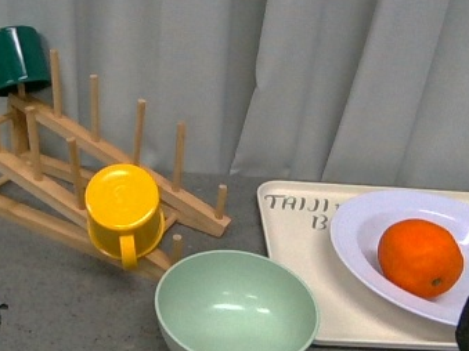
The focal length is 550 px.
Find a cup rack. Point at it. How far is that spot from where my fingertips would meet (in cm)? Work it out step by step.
Where the fingertips would meet: at (227, 311), depth: about 10.2 cm
Cup rack: at (36, 167), depth: about 59.7 cm
Forward = object depth - fingertip depth = 59.7 - 10.2 = 49.5 cm
Right of the fingertips: about -15.6 cm
Down from the fingertips: about -6.6 cm
Straight-line distance = sqrt(forward^2 + right^2 + down^2) = sqrt(49.5^2 + (-15.6)^2 + (-6.6)^2) = 52.3 cm
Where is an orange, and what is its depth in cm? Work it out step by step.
Pixel: (419, 257)
Edges: (384, 232), (455, 280)
Apparent span = sqrt((455 - 384)^2 + (280 - 232)^2) = 86 px
Real span: about 7.9 cm
Depth = focal length * real span / apparent span = 550 * 7.9 / 86 = 50.5 cm
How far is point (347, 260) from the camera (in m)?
0.564
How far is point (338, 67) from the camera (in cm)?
67.9
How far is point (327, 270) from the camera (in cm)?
59.5
